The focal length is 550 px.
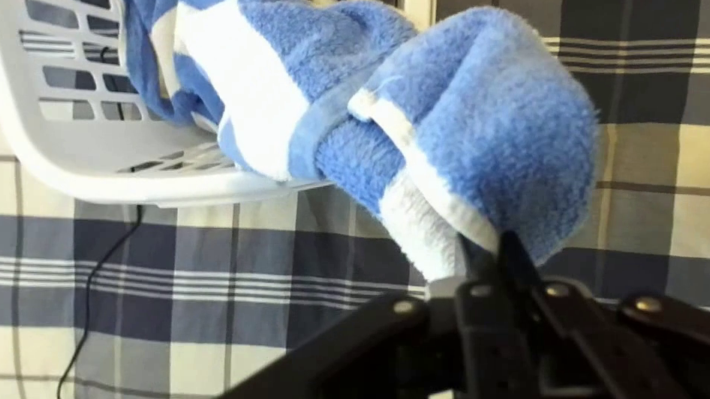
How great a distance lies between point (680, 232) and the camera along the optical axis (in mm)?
627

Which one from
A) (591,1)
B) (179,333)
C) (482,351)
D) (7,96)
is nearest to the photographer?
(482,351)

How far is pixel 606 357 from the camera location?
0.093 meters

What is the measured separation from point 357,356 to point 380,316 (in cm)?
1.4

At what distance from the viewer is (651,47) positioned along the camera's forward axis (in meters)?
0.615

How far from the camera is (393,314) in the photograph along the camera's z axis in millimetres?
115

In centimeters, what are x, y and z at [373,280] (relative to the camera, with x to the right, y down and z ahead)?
(2.5, 10.5, 71.1)

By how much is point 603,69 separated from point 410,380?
608 mm

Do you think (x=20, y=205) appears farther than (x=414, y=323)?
Yes

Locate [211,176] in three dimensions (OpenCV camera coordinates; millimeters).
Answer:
(-125, -20, 492)

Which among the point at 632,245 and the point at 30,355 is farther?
the point at 30,355

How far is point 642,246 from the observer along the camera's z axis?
0.638 meters

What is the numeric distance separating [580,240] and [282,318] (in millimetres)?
394

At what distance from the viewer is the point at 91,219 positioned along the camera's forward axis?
0.772 meters

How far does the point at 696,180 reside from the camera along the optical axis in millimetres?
618

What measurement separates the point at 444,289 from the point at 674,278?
61.8 cm

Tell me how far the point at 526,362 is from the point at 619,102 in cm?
62.1

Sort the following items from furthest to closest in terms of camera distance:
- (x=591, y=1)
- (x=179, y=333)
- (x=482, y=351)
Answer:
1. (x=179, y=333)
2. (x=591, y=1)
3. (x=482, y=351)

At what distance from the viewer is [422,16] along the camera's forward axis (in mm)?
434

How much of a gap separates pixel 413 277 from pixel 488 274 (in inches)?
22.53

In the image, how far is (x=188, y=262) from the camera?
75.0 centimetres

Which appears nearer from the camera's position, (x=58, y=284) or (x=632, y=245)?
(x=632, y=245)

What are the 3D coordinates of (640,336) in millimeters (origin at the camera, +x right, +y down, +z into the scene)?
(59, 28, 109)
